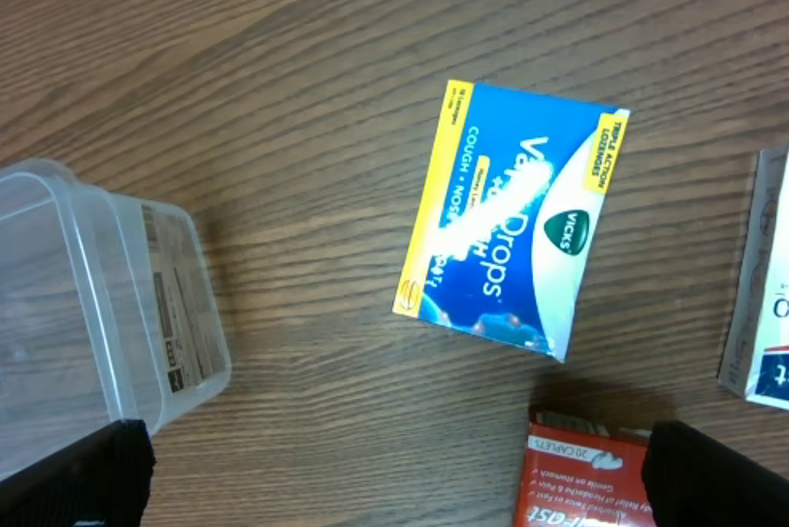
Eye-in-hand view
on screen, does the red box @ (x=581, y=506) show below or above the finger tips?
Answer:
below
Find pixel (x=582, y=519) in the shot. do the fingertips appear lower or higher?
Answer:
higher
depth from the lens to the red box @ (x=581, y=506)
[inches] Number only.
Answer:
8.8
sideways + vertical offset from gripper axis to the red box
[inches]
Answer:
right 3.2, down 4.7
